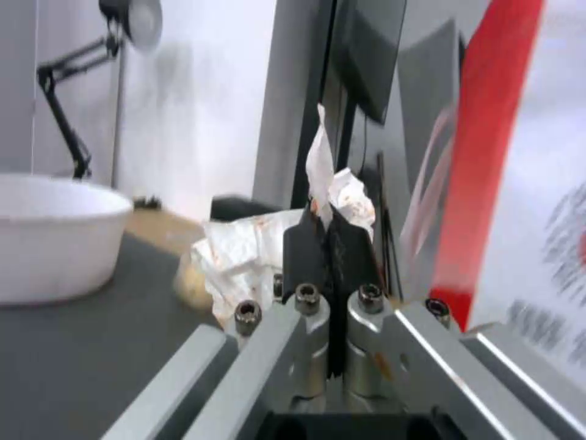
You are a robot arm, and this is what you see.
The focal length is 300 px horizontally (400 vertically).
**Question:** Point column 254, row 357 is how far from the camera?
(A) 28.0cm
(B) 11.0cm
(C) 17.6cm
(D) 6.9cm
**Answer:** D

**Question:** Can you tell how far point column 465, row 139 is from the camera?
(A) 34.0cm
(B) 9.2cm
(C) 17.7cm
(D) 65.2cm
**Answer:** C

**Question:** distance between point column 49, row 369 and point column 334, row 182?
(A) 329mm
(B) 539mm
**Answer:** A

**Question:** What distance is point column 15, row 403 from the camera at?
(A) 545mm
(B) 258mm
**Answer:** B

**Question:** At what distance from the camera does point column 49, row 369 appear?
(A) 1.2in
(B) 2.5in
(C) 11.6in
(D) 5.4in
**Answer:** C

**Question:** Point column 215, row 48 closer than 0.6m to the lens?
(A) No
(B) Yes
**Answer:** A

